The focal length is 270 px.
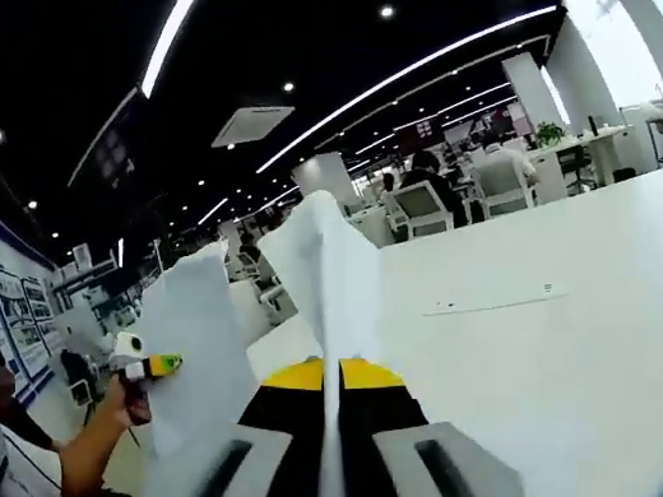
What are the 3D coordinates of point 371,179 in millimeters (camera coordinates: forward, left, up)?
(5150, -795, 1373)

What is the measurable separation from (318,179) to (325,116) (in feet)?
4.156

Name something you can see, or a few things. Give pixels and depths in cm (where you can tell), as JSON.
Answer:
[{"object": "table", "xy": [588, 351]}, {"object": "thin flat strip", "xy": [497, 302], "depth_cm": 40.6}, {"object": "person", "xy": [0, 439]}]

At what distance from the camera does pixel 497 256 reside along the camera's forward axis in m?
0.575

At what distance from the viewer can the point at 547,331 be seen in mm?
267

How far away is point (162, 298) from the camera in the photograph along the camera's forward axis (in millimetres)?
338

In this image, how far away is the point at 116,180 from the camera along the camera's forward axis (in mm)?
665

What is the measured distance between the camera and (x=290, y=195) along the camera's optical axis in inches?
209.01

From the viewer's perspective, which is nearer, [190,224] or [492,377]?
[492,377]

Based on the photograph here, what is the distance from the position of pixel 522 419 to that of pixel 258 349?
627 mm

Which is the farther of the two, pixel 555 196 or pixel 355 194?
pixel 355 194

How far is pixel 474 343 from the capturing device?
343 millimetres

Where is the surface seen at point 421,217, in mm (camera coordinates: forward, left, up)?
(2193, -767, 264)

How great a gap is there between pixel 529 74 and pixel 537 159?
3211 mm

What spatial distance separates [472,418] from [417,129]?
118.22 inches

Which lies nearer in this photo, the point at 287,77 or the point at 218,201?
the point at 287,77

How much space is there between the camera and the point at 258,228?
4.983m

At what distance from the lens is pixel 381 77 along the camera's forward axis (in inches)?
138.57
